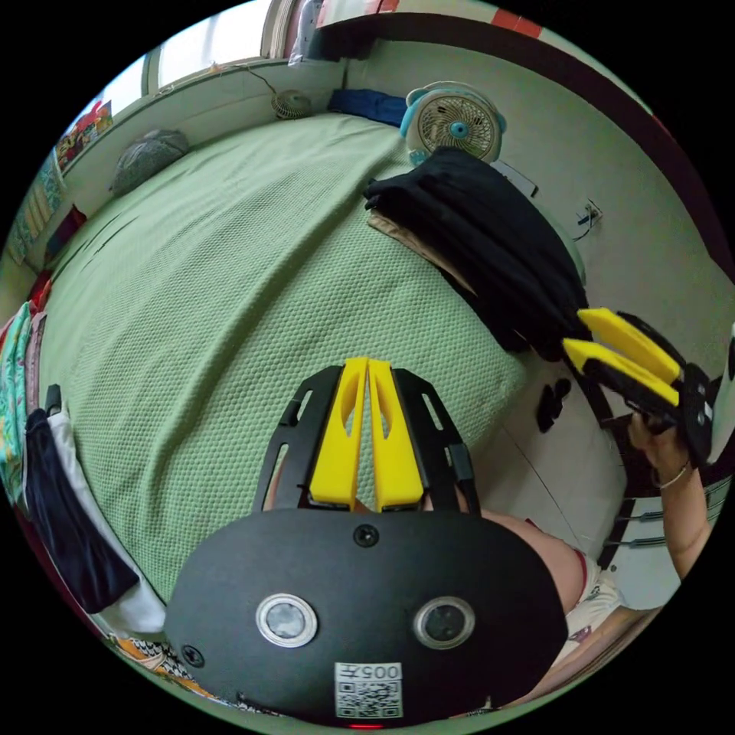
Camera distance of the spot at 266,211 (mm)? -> about 290 mm
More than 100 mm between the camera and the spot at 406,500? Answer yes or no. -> no
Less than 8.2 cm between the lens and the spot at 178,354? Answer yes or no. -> no
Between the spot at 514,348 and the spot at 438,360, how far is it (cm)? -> about 13.1 cm
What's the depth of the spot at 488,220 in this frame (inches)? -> about 8.0 in
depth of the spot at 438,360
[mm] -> about 247 mm
